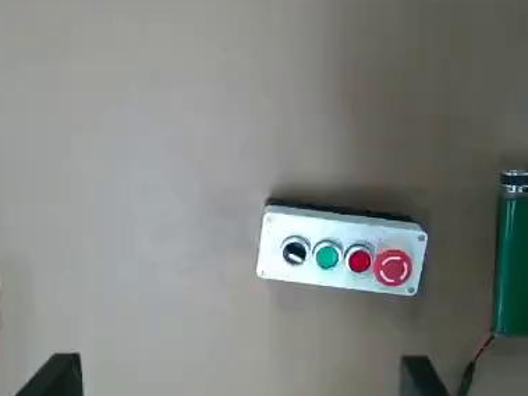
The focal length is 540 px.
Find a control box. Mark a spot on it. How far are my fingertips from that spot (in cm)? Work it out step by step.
Where the fingertips would meet: pixel (245, 364), depth ≈ 15.6 cm
Control box: pixel (314, 247), depth ≈ 55.4 cm
Ahead = object depth − fingertip depth = 55.4 − 15.6 = 39.8 cm
Right of the fingertips ≈ 4.9 cm
Down from the fingertips ≈ 0.9 cm
Distance = √(ahead² + right² + down²) = √(39.8² + 4.9² + 0.9²) = 40.1 cm
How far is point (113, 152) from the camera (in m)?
0.60
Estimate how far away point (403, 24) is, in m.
0.58
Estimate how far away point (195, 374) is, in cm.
66.0
